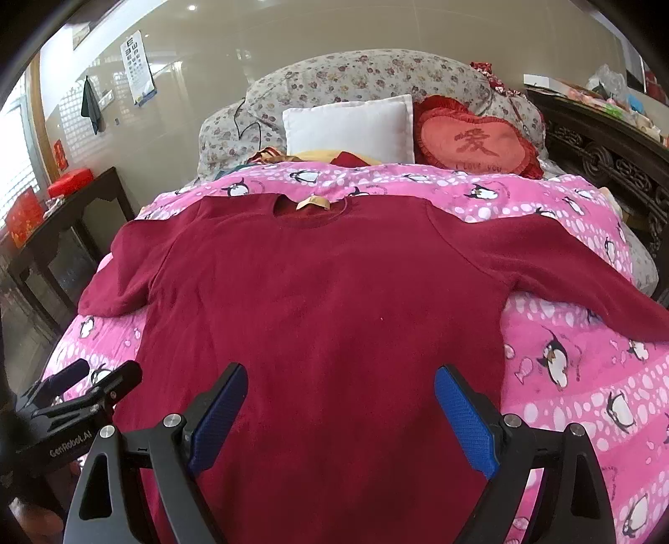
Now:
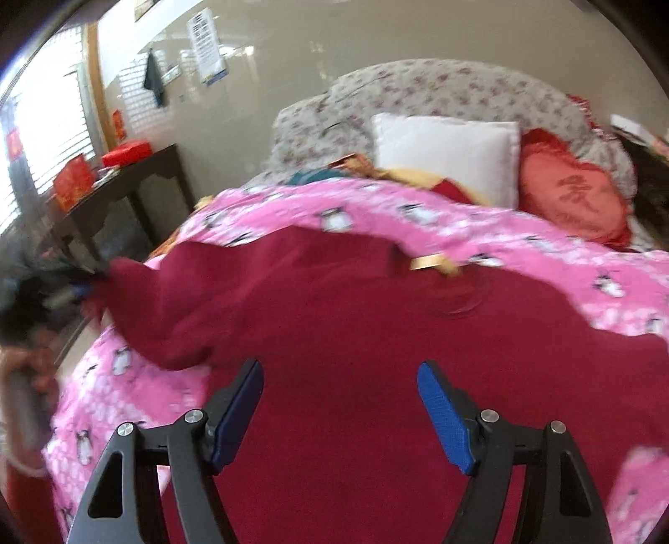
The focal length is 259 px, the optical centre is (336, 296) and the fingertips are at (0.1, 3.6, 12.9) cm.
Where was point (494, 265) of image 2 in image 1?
[364, 196]
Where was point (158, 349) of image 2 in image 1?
[113, 305]
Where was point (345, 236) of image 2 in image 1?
[243, 196]
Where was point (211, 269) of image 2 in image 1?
[147, 235]
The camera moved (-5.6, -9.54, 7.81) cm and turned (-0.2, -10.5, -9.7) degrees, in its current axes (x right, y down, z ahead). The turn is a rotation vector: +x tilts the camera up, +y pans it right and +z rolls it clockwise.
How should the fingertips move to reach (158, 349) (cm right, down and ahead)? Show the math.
Match in image 1: (113, 305)
Lens distortion: too large to triangulate
Depth by eye ≈ 22.7 cm
Right of the camera ≈ -19.1 cm
Down from the camera ≈ 5.8 cm
From the fingertips = (right, down, depth) − fingertips = (-19.1, 5.8, 22.7) − (0.1, 3.6, 12.9) = (-19.2, 2.2, 9.8) cm
Would the fingertips close on that exact spot? no
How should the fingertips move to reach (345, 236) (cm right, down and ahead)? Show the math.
Match in image 1: (243, 196)
Lens distortion: too large to triangulate
Depth by eye ≈ 27.9 cm
Right of the camera = (x − centre x) × depth ÷ focal length = (345 − 336) × 27.9 ÷ 259 = 1.0 cm
Down from the camera = (y − centre y) × depth ÷ focal length = (236 − 296) × 27.9 ÷ 259 = -6.5 cm
From the fingertips = (right, down, depth) − fingertips = (1.0, -6.5, 27.9) − (0.1, 3.6, 12.9) = (0.9, -10.1, 15.0) cm
Would the fingertips close on that exact spot? no
